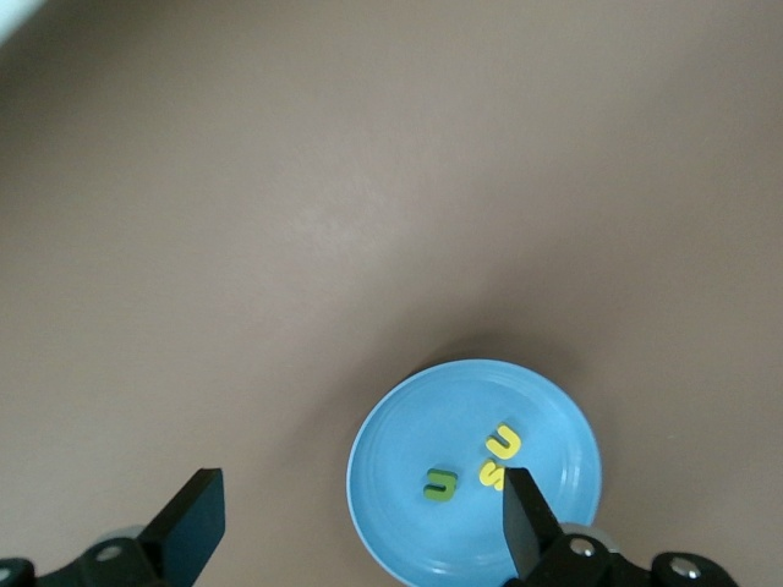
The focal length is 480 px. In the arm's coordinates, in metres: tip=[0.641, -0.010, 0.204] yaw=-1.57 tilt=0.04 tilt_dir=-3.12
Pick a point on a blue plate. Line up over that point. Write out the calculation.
Blue plate: pixel (433, 424)
Spot straight below the gripper: (382, 343)
Error right in the image ≈ 0.040 m
Error up in the image ≈ -0.067 m
Image right, in the arm's axes = (cos(yaw), sin(yaw)) = (cos(-1.57), sin(-1.57)) = (0.001, -1.000)
Image up, in the arm's axes = (-sin(yaw), cos(yaw)) = (1.000, 0.001)
Move = error right × image right + error up × image up = 0.040 × (0.001, -1.000) + (-0.067) × (1.000, 0.001) = (-0.067, -0.040) m
New position = tip + move = (0.641, -0.010) + (-0.067, -0.040) = (0.574, -0.050) m
Length of the move = √((-0.067)² + (-0.040)²) = 0.078 m
Already lined up (within 0.02 m)? 0.078 ≥ 0.02, so no
